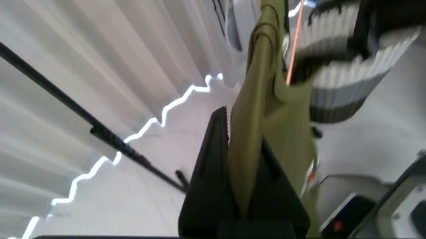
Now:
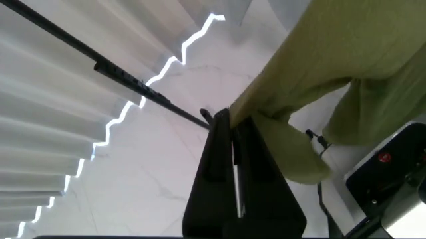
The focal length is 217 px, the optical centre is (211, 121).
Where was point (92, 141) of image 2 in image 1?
[53, 196]
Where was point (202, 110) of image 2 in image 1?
[177, 172]
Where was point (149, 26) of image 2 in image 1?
[136, 91]
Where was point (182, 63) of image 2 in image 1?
[161, 125]
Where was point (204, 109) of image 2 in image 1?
[179, 171]
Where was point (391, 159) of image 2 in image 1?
[342, 226]
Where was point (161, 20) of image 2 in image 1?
[147, 87]
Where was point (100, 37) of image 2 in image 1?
[88, 96]
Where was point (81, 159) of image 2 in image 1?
[35, 217]
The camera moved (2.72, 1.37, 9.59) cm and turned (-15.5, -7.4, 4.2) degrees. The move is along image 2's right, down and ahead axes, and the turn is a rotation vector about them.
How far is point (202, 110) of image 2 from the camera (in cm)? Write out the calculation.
In image 1: (177, 172)
Lens distortion: small
With the camera's turn undone = (177, 172) rotated by (15.5, 7.4, -4.2) degrees = (208, 113)
Disparity in x = 208 - 202 = 6 px, too small to triangulate
Estimated depth: about 123.6 cm
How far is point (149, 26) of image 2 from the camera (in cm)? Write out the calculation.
In image 1: (136, 91)
Lens distortion: small
With the camera's turn undone = (136, 91) rotated by (15.5, 7.4, -4.2) degrees = (158, 35)
Disparity in x = 158 - 149 = 9 px, too small to triangulate
Estimated depth: about 122.8 cm
